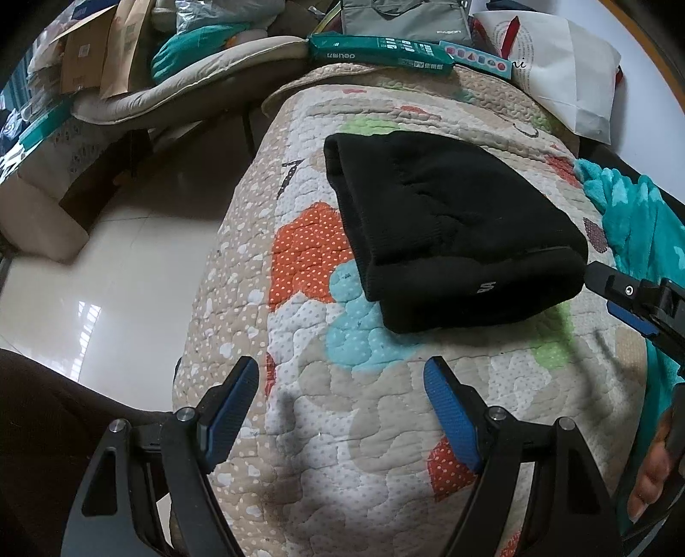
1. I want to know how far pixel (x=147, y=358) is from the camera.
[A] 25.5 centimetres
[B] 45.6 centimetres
[B] 45.6 centimetres
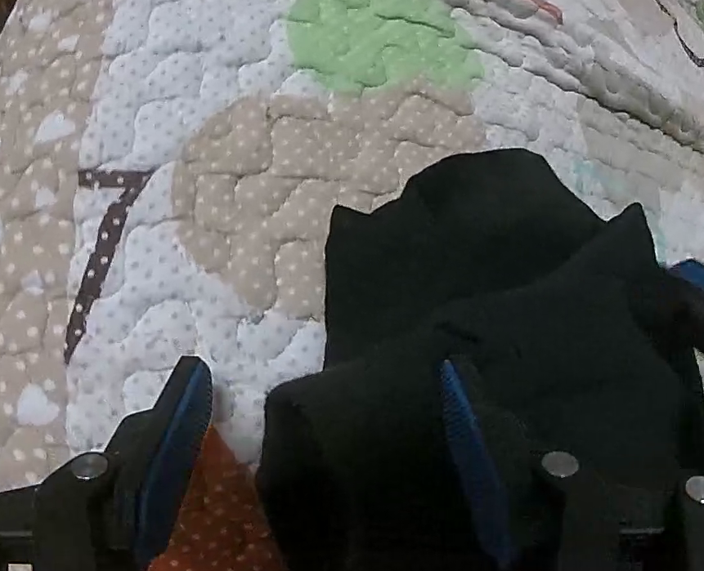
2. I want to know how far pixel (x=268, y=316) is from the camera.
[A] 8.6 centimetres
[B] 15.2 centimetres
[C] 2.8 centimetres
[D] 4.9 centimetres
[B] 15.2 centimetres
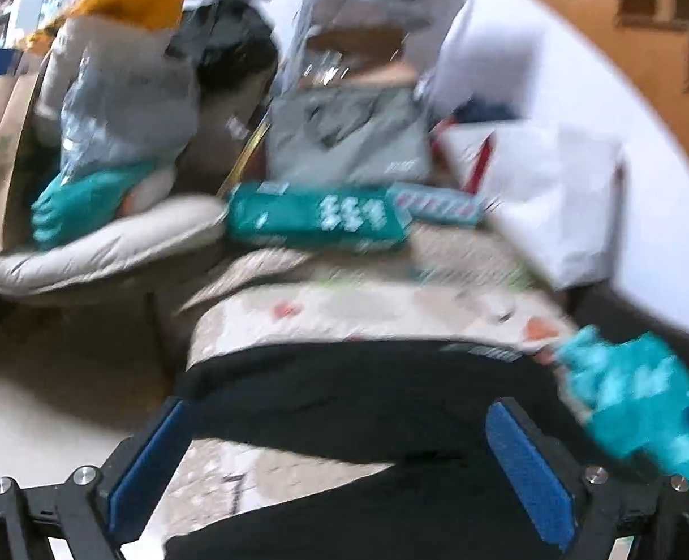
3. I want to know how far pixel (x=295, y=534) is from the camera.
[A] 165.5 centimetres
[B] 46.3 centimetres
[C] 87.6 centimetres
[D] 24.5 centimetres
[D] 24.5 centimetres
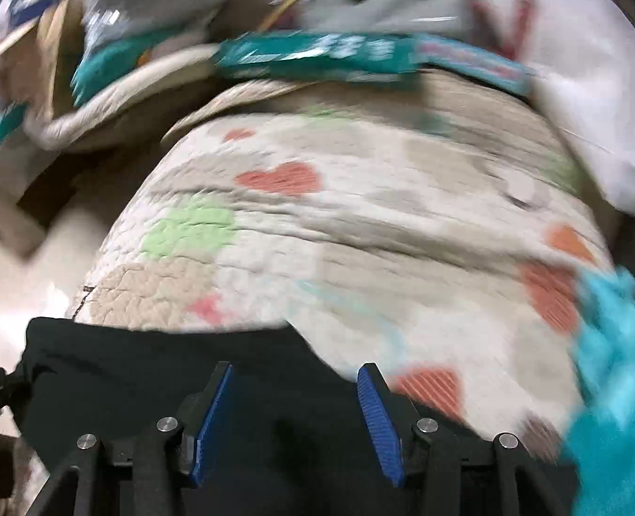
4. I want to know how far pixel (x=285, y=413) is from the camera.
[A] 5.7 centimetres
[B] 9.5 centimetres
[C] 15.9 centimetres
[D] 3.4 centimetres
[C] 15.9 centimetres
